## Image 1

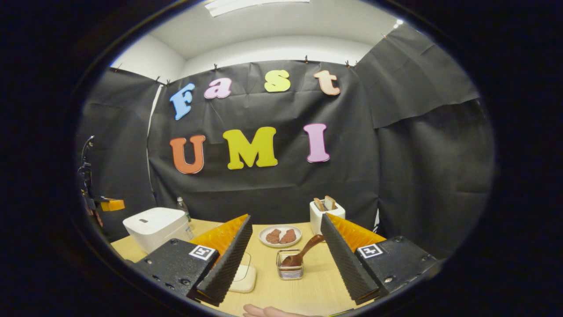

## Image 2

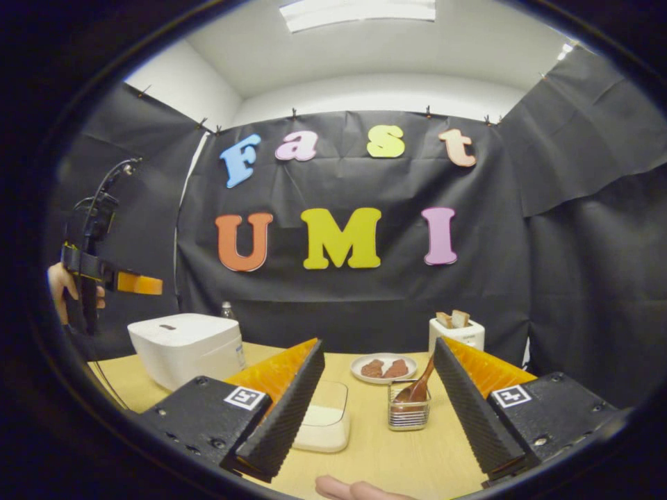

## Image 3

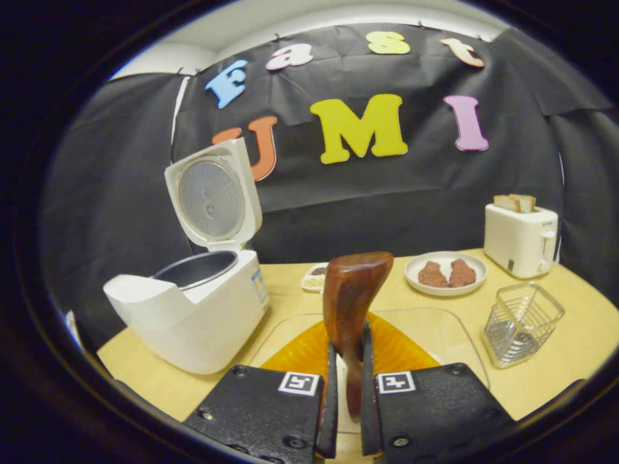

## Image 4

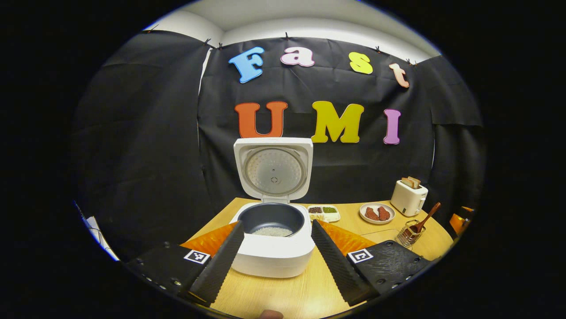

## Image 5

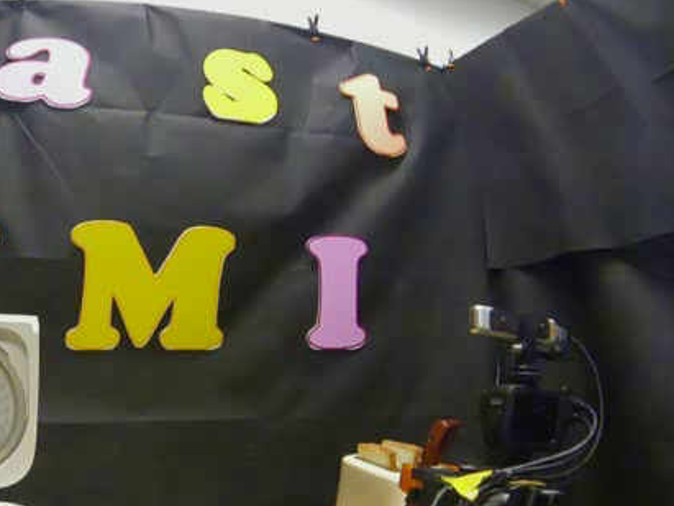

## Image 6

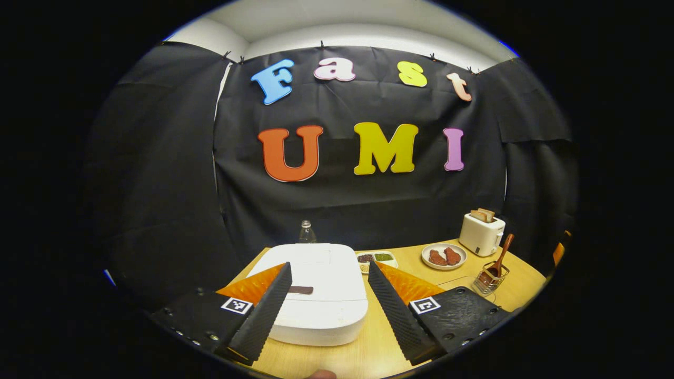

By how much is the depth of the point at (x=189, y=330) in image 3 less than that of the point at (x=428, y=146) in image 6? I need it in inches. 23.9 inches
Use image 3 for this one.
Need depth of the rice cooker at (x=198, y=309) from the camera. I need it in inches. 8.6 inches
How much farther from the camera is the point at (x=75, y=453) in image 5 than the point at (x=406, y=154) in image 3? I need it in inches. 7.1 inches
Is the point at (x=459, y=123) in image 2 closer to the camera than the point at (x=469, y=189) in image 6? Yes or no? no
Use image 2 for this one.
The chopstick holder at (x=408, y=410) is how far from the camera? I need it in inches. 11.3 inches
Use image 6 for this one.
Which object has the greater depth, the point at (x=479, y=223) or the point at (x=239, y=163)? the point at (x=239, y=163)
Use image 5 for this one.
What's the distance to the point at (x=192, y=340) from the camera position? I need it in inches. 41.4 inches
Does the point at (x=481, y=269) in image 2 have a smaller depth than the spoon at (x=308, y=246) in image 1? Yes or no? no
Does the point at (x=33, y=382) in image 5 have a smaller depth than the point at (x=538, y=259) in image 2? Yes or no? yes
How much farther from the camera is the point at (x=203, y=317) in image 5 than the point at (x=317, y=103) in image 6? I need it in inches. 13.0 inches
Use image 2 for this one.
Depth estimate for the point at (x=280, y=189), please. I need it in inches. 42.8 inches
